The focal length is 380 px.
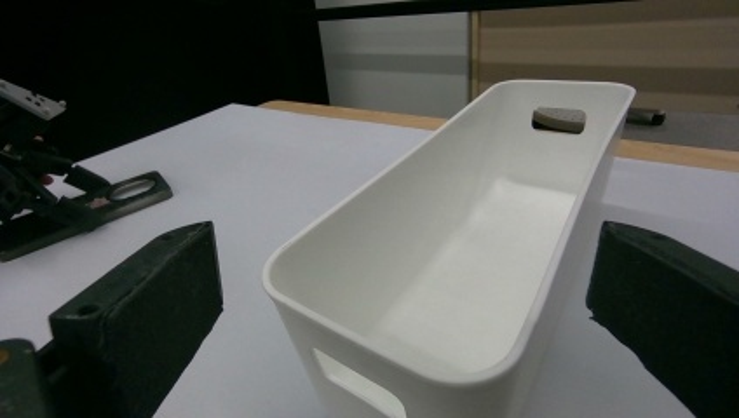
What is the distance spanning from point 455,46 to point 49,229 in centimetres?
144.9

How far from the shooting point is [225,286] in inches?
11.23

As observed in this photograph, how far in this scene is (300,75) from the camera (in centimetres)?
160.0

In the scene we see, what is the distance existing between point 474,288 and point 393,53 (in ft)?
5.17

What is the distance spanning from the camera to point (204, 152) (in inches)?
21.20

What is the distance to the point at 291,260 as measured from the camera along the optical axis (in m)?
0.16

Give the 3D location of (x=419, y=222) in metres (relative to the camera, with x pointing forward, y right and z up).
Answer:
(0.248, 0.033, -0.009)

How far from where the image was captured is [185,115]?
123.2 cm

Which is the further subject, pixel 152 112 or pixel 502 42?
pixel 502 42

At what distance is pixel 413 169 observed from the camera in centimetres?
22.6

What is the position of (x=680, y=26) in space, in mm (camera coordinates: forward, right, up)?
(1109, 919, 536)

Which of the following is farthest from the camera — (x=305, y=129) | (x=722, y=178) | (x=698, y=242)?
(x=305, y=129)

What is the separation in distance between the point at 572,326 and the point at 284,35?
1.54 meters

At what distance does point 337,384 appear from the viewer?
14.7 cm

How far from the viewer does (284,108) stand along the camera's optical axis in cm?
72.6

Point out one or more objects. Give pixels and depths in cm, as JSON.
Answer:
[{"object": "empty white bin", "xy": [471, 229], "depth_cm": 30.5}]

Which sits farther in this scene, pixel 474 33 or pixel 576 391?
pixel 474 33

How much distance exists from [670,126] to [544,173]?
1.91m
